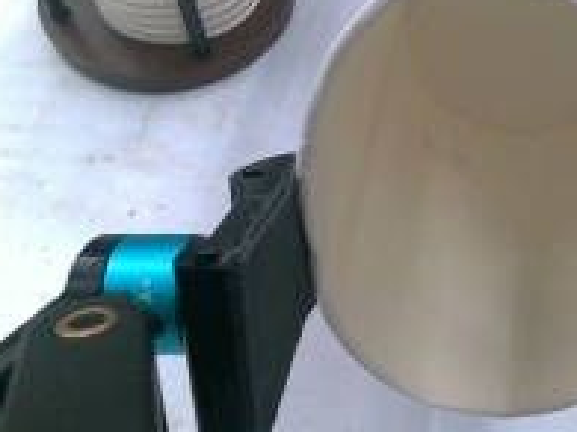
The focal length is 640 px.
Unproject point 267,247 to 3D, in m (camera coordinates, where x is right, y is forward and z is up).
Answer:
(-0.002, 0.086, -0.004)

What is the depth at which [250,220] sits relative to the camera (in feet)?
0.284

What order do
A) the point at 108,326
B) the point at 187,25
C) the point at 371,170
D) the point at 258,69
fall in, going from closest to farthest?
the point at 108,326, the point at 371,170, the point at 187,25, the point at 258,69

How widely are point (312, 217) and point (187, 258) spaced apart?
0.078 feet

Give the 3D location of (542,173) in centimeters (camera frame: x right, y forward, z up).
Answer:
(5.0, 12.1, 0.8)

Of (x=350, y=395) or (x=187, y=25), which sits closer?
(x=350, y=395)

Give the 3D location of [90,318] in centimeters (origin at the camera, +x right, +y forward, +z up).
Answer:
(-2.1, 7.7, -1.1)

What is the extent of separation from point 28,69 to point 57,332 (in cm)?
24.6

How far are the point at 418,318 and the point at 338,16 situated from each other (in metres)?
0.212

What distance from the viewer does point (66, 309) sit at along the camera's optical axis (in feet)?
0.258

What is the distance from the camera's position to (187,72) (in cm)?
26.9

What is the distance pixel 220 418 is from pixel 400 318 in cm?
3.4

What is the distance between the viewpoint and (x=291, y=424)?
0.207 meters

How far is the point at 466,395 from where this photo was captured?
97 millimetres

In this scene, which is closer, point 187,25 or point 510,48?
point 510,48

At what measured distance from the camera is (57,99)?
28.4 centimetres

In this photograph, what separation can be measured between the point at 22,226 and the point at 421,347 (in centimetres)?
19.3

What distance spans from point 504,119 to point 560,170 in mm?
19

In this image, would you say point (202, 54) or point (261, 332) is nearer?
point (261, 332)

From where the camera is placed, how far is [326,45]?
28.0cm

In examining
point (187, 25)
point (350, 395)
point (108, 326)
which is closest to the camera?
point (108, 326)

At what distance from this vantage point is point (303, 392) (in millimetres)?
211

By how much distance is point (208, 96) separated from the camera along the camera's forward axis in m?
0.274
